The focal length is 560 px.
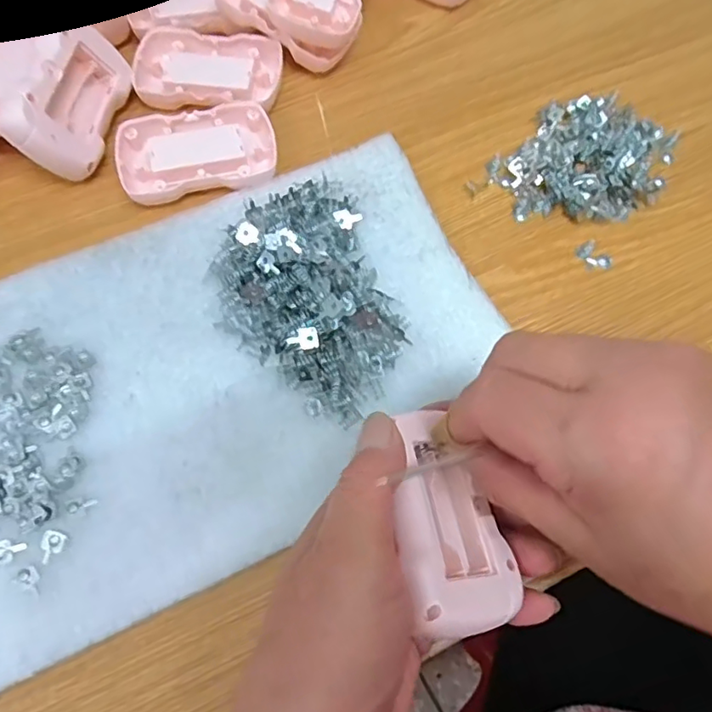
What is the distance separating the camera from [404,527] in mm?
208

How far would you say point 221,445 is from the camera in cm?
27.1

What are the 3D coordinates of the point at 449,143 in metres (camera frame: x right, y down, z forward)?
(0.058, -0.133, 0.351)

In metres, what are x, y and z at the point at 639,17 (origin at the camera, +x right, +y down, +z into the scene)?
(0.203, -0.243, 0.403)

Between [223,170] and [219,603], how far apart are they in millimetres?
230

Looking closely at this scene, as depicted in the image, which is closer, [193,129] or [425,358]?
[425,358]

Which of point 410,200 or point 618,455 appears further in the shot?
point 410,200

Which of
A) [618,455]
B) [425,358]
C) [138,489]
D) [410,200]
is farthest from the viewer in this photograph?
[410,200]

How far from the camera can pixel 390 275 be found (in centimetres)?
30.3

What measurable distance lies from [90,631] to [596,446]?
0.716 ft

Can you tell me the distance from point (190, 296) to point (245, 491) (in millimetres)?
108

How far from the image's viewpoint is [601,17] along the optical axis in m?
0.401

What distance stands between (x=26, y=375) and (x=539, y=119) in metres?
0.331

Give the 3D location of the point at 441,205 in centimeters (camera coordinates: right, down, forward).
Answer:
(5.0, -8.9, 33.2)

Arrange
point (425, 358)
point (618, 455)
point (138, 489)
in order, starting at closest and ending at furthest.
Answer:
point (618, 455), point (138, 489), point (425, 358)

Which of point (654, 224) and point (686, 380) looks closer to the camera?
point (686, 380)

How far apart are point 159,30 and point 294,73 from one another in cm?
8.9

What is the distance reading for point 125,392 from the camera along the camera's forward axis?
27.7cm

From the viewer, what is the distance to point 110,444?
26.8 cm

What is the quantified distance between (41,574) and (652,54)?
48.6 centimetres

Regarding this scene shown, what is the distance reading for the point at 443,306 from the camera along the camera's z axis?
0.299 metres

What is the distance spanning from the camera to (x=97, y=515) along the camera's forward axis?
0.839 feet

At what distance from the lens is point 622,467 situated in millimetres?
159
